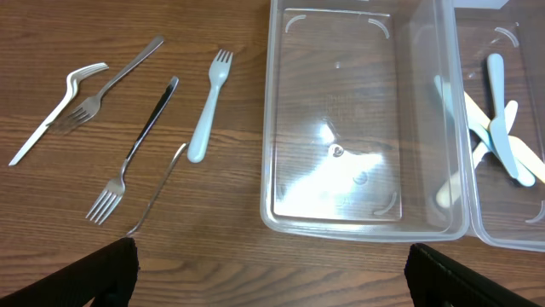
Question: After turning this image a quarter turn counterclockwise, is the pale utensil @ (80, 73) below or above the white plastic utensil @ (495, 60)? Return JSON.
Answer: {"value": "below"}

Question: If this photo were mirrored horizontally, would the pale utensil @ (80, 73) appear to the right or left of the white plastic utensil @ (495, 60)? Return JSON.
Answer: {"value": "right"}

